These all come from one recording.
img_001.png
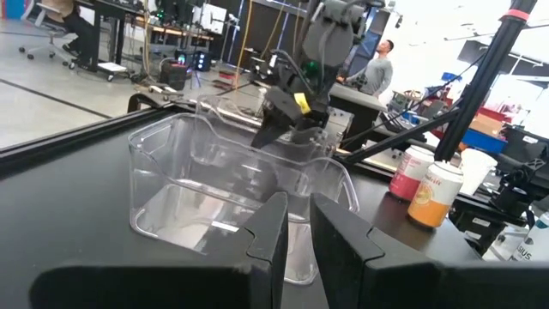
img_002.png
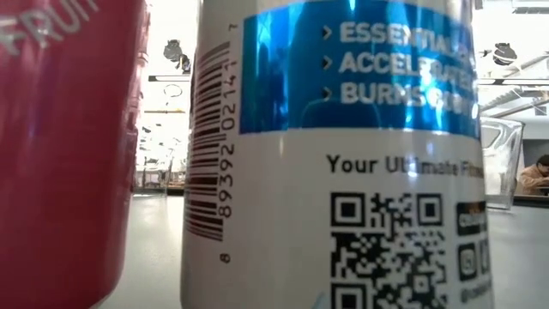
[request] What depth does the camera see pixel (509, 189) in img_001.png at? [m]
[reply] 0.801 m.
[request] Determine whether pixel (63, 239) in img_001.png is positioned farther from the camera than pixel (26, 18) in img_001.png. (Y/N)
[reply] N.
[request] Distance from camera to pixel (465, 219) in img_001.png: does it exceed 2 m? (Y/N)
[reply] N.
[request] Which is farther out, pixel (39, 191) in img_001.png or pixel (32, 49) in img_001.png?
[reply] Pixel (32, 49) in img_001.png.
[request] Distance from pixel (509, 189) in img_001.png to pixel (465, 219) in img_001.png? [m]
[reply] 0.158 m.
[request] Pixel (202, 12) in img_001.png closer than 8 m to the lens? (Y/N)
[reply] Y.
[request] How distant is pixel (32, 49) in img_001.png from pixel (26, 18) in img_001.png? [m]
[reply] 0.569 m.
